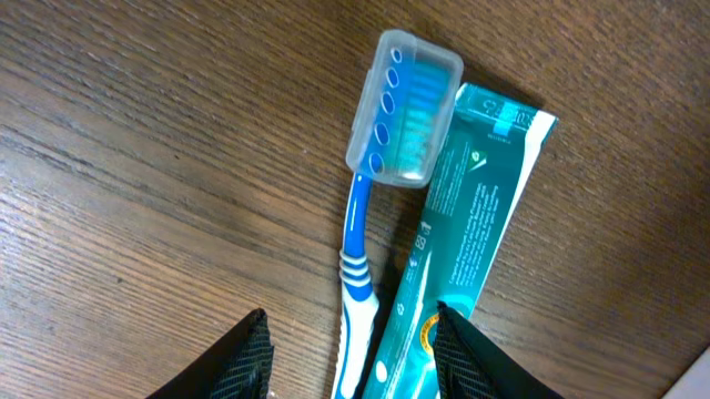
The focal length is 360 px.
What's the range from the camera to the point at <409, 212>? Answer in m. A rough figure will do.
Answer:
0.11m, roughly.
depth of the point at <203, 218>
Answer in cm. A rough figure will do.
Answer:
Depth: 11cm.
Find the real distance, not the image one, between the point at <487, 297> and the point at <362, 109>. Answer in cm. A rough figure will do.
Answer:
I get 8cm.
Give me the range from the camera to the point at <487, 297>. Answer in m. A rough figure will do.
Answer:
That's 0.13m.
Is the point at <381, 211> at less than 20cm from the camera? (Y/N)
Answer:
Y.
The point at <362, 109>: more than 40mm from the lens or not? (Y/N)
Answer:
Y.
